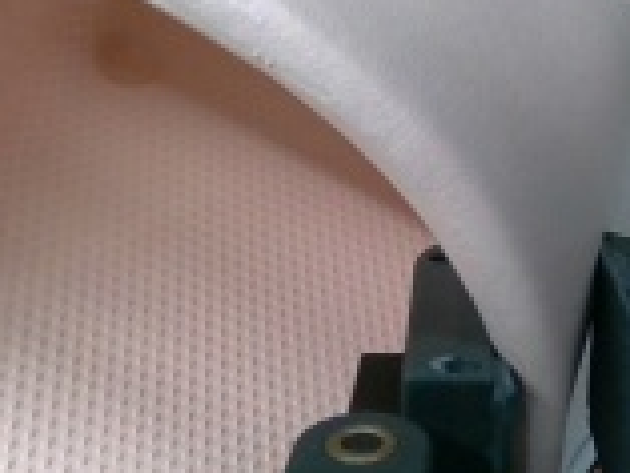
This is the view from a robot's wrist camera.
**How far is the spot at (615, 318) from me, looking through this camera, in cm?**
8.4 centimeters

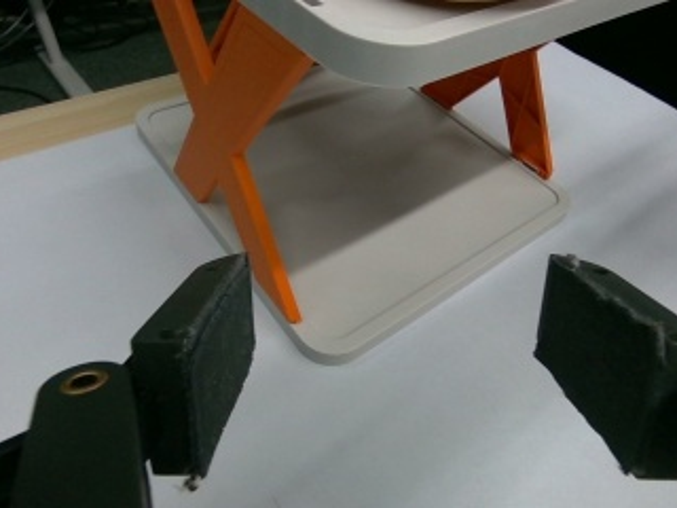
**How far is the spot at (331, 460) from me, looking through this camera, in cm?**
21.6 centimeters

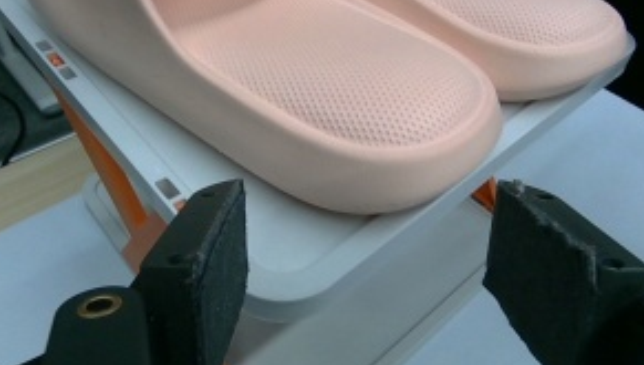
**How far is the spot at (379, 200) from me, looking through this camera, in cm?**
14.3 centimeters

